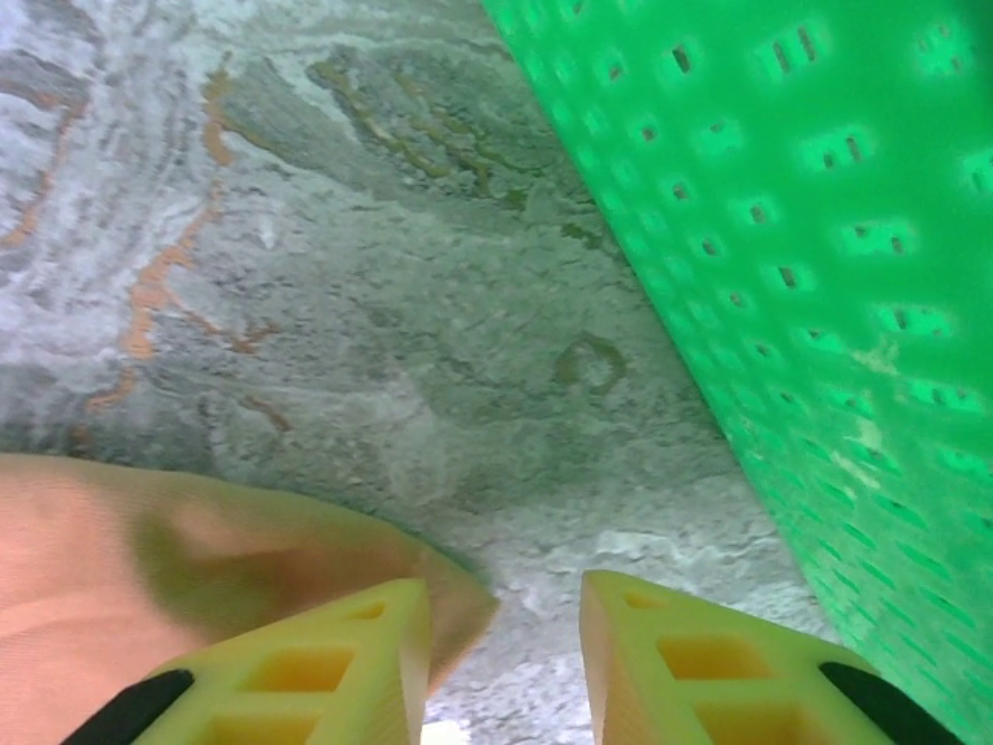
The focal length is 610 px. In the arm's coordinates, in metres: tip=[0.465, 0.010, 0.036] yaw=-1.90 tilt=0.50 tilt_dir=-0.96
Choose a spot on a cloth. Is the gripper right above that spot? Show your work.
Cloth: at (132, 567)
Where the gripper would land: (476, 566)
Error right in the image ≈ -0.052 m
Error up in the image ≈ 0.011 m
Image right, in the arm's axes = (cos(yaw), sin(yaw)) = (cos(-1.90), sin(-1.90)) = (-0.323, -0.946)
Image up, in the arm's axes = (-sin(yaw), cos(yaw)) = (0.946, -0.323)
Move = error right × image right + error up × image up = -0.052 × (-0.323, -0.946) + 0.011 × (0.946, -0.323) = (0.027, 0.046) m
Target = tip + move = (0.465, 0.010) + (0.027, 0.046) = (0.492, 0.056) m
Distance to move = √(0.027² + 0.046²) = 0.053 m
Lined up (within 0.02 m)? 0.053 ≥ 0.02, so no
